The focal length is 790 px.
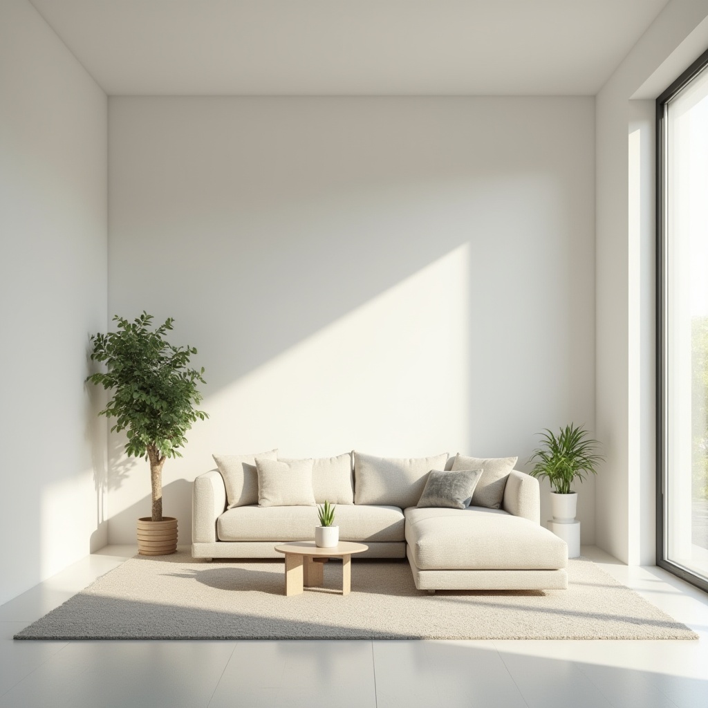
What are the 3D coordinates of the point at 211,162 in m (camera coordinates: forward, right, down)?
(7.18, -1.30, -1.75)

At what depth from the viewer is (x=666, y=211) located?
6074 mm

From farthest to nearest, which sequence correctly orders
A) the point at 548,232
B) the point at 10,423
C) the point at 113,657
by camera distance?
the point at 548,232
the point at 10,423
the point at 113,657

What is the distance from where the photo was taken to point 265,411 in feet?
23.2

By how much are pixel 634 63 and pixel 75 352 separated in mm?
4964

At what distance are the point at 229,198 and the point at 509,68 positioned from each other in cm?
268

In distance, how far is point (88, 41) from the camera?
610 centimetres

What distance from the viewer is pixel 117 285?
713 cm

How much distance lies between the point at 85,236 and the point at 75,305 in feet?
2.14

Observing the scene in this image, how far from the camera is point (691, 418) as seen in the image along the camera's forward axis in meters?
5.58

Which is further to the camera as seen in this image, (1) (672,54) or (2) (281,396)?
(2) (281,396)

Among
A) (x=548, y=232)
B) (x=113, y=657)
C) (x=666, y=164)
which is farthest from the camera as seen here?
(x=548, y=232)

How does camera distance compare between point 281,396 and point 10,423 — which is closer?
point 10,423

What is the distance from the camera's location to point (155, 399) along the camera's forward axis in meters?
6.37

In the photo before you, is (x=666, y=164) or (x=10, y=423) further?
(x=666, y=164)

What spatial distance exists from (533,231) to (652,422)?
2.06 metres

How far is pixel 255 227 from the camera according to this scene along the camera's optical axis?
7.14 meters

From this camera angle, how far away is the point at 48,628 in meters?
4.28

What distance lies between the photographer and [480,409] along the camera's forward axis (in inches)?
279

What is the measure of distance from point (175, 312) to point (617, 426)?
3944mm

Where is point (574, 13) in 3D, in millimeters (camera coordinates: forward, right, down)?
(5668, 1586, -2452)

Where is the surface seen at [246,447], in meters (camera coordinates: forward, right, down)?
(7.06, -0.96, 0.84)

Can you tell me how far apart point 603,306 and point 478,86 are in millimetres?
2241
